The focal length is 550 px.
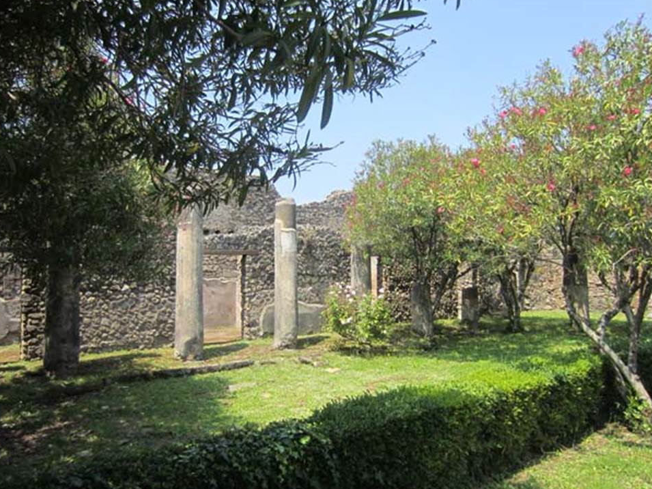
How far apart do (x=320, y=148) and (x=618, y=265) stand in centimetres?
492

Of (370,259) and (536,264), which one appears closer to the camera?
(370,259)

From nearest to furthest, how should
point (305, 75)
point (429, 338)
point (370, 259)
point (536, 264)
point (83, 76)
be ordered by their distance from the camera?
1. point (305, 75)
2. point (83, 76)
3. point (429, 338)
4. point (370, 259)
5. point (536, 264)

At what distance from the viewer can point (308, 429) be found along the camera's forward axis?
3.83m

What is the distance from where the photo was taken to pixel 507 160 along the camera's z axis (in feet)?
22.6

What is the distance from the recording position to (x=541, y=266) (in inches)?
808

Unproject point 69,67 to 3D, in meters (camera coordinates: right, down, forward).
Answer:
(-1.48, -1.02, 3.19)

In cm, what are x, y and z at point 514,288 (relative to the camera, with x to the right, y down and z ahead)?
(535, 125, 1553)

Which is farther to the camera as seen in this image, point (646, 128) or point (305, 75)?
point (646, 128)

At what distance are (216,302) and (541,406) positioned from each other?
13.4 m

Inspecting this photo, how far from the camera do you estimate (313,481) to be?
3.60m

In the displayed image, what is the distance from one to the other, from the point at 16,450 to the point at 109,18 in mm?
4833

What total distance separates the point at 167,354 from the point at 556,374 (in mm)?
8271

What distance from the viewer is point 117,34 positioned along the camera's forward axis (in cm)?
289

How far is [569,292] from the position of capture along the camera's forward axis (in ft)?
23.5

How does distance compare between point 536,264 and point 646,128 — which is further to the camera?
point 536,264

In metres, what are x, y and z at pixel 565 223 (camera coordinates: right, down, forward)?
(2.92, -0.25, 6.66)

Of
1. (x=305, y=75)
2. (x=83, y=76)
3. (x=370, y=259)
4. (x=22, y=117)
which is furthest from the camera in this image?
(x=370, y=259)

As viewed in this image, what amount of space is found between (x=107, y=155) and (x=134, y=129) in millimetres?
353

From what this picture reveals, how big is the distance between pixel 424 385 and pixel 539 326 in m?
12.5

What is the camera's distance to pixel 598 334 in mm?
6801

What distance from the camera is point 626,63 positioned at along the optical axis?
602 centimetres

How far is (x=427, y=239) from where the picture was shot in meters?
12.9
